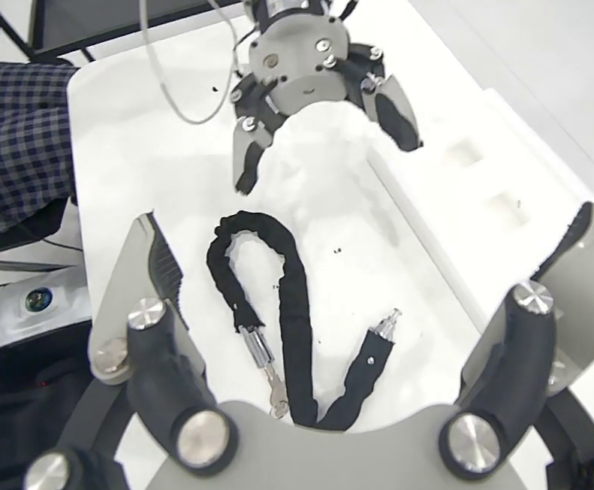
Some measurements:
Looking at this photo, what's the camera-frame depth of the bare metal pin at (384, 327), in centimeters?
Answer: I'd say 39.9 cm.
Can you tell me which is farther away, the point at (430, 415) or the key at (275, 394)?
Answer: I'd go with the key at (275, 394).
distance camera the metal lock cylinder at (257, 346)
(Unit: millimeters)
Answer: About 411 mm.
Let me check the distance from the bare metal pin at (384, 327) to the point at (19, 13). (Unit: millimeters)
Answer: 2277 mm or so.
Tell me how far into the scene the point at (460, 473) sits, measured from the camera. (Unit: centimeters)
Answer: About 5.5 cm.
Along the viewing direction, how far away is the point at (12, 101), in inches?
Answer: It's roughly 25.5 in from the lens.
